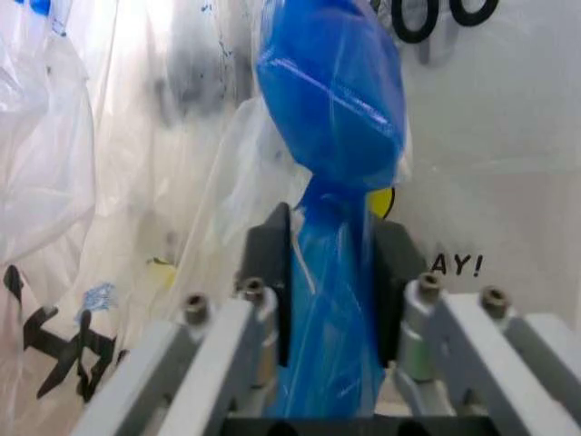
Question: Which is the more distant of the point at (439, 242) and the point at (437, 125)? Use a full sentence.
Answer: Comparing the point at (437, 125) and the point at (439, 242), the more distant object is the point at (439, 242).

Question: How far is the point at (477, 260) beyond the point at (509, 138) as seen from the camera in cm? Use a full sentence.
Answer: The camera's distance to the point at (477, 260) is greater than its distance to the point at (509, 138) by 3.6 cm.

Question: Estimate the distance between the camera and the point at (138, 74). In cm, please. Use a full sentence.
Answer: The range from the camera to the point at (138, 74) is 24.5 cm.

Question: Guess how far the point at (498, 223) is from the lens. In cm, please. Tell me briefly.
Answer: The camera depth at the point at (498, 223) is 19.7 cm.

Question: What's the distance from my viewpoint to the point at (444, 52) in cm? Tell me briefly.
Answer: The point at (444, 52) sits 17.3 cm from the camera.

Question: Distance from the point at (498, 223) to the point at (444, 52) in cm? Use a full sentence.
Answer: The distance separating the point at (444, 52) and the point at (498, 223) is roughly 9.5 cm.

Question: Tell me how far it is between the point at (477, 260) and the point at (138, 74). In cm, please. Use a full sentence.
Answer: The 3D distance between the point at (477, 260) and the point at (138, 74) comes to 28.7 cm.

